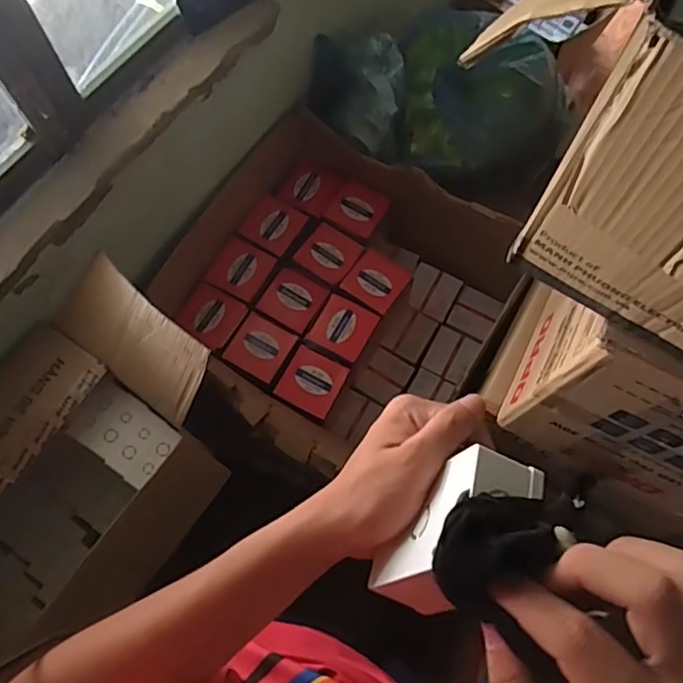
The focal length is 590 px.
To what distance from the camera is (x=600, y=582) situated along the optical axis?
0.235 metres

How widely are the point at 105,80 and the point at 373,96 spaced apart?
0.483 metres

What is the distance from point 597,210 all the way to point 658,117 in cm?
8.7

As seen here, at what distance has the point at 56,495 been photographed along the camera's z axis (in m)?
1.000

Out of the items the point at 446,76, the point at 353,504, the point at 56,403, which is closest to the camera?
the point at 353,504

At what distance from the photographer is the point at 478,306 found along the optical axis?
56.07 inches

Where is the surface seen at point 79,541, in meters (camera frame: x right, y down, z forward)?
(-0.446, 0.340, 1.006)

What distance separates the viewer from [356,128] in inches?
47.62

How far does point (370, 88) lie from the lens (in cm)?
112.8

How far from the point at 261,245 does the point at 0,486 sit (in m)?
0.689

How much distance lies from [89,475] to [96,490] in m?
0.029

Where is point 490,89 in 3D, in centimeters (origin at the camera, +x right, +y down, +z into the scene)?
(28.8, -48.7, 114.2)

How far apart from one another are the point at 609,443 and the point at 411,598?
19.79 inches

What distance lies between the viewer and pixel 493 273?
1419 mm

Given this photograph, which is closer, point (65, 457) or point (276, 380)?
point (65, 457)

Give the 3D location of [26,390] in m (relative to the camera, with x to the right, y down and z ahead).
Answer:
(-0.475, 0.075, 0.892)

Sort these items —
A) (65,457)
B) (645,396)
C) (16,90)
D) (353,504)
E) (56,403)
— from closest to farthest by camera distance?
(353,504)
(645,396)
(16,90)
(56,403)
(65,457)

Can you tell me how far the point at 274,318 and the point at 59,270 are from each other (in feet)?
1.445

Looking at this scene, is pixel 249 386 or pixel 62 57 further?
pixel 249 386

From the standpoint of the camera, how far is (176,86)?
962mm

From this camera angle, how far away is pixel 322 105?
1283 mm

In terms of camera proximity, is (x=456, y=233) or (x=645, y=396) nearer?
(x=645, y=396)

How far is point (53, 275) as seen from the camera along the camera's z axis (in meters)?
0.920
